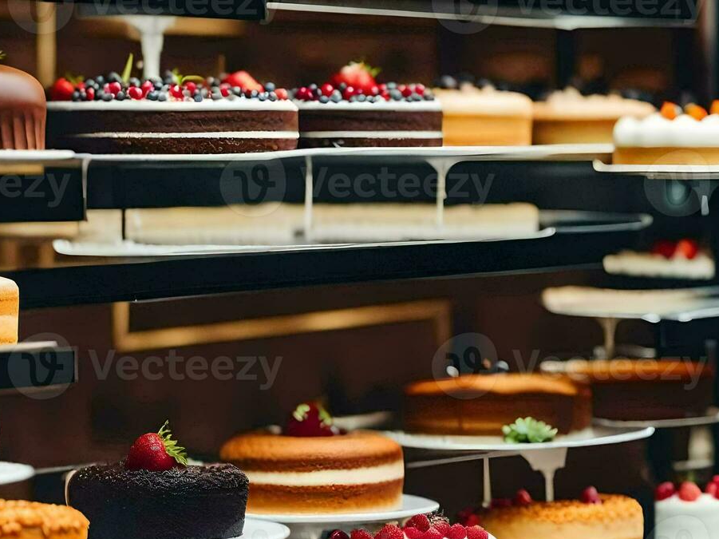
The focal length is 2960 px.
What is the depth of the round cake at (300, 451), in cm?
592.8
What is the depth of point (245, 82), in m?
5.550
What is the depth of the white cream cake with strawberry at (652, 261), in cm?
820.5
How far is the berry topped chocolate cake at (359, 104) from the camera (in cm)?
577.1
